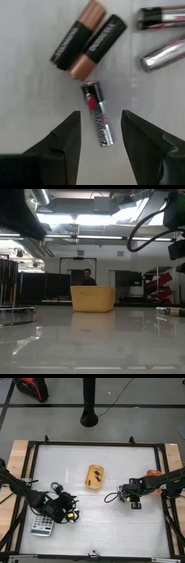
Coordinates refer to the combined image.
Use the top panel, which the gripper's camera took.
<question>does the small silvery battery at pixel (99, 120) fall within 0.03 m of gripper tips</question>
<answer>yes</answer>
